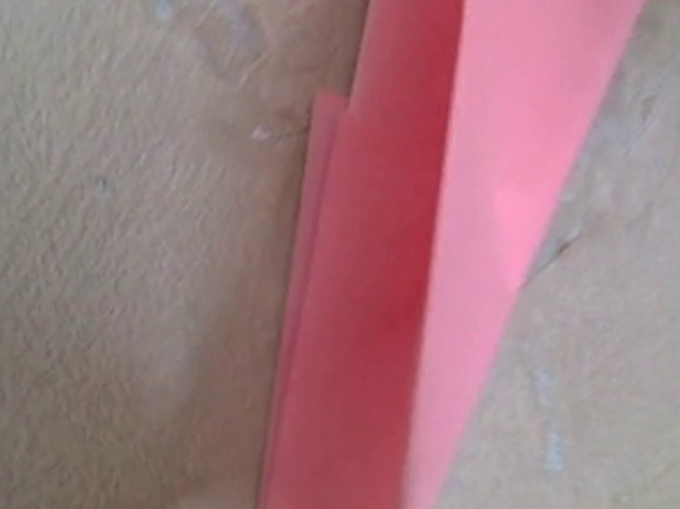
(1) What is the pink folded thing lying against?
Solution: The pink folded thing is against a textured, brownish-beige surface.
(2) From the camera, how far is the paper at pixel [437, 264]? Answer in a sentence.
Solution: Seen from the camera, the paper at pixel [437, 264] lies at a depth of 12.2 cm.
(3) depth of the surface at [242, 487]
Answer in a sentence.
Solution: Seen from the camera, the surface at [242, 487] lies at a depth of 11.0 cm.
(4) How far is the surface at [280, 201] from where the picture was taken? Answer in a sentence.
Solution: The surface at [280, 201] sits 11.0 cm from the camera.
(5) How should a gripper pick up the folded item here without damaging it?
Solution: Pinch it lightly along a folded edge so that it doesn't crush or tear.
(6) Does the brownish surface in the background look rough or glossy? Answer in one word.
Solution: Rough
